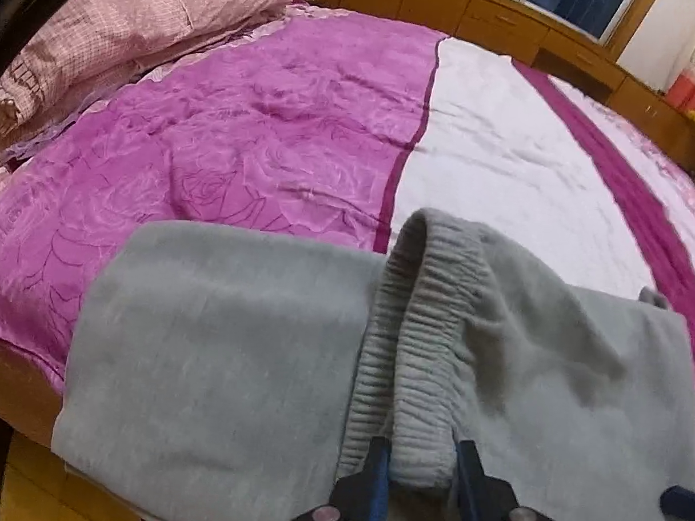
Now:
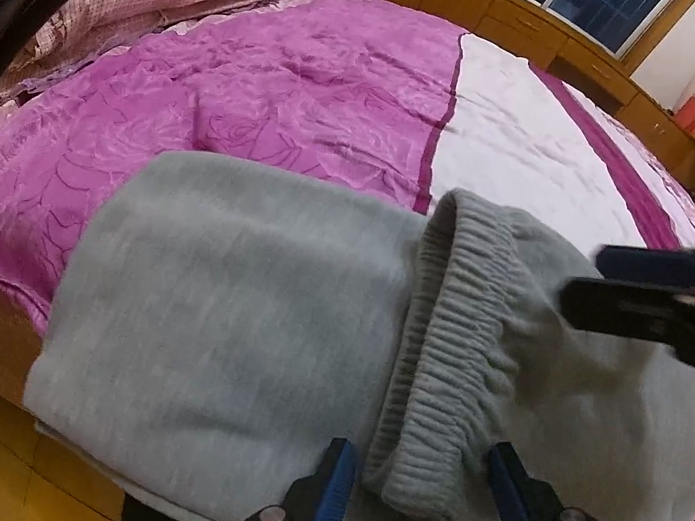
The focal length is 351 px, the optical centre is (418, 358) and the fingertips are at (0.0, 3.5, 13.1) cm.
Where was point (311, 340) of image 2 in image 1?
[275, 385]
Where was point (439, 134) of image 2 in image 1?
[406, 157]
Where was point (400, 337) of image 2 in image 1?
[356, 368]
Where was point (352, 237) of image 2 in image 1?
[307, 286]
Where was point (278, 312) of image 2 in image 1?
[245, 363]
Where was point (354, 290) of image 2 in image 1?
[308, 336]
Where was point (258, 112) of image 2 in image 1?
[228, 164]
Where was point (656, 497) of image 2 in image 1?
[643, 490]
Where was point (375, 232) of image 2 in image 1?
[329, 278]
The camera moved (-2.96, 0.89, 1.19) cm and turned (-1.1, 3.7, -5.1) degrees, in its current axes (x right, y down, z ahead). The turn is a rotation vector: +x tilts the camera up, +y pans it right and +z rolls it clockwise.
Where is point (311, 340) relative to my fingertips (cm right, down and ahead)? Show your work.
Same point in image 1: (275, 385)
Lens distortion: too large to triangulate
Depth by eye ≈ 11.5 cm
Right of the camera = (x - centre x) · depth / focal length = (311 - 418) · 11.5 / 351 = -3.5 cm
Down from the camera = (y - centre y) · depth / focal length = (340 - 358) · 11.5 / 351 = -0.6 cm
From the fingertips = (right, down, depth) - fingertips = (-3.5, -0.6, 11.5) - (0.0, 3.5, 13.1) = (-3.5, -4.1, -1.6) cm
Between the fingers? no
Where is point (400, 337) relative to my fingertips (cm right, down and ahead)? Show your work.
Same point in image 1: (356, 368)
Lens distortion: small
With the camera's turn undone = (356, 368) rotated by (1.1, -3.7, 5.1) degrees = (332, 355)
Disparity in x = 332 - 400 = -68 px
Pixels from centre = 332 - 418 = -86 px
Depth = (focal length · move right - pixels from centre · move ahead) / disparity = (351 · (-2.96) - (-86) · 1.19) / (-68) = (-1038.96 - (-102.34)) / (-68) = -936.62 / (-68) = 13.8 cm
Right of the camera = (x - centre x) · depth / focal length = (400 - 418) · 13.8 / 351 = -0.7 cm
Down from the camera = (y - centre y) · depth / focal length = (337 - 358) · 13.8 / 351 = -0.8 cm
From the fingertips = (right, down, depth) - fingertips = (-0.7, -0.8, 13.8) - (0.0, 3.5, 13.1) = (-0.7, -4.3, 0.7) cm
Between the fingers? no
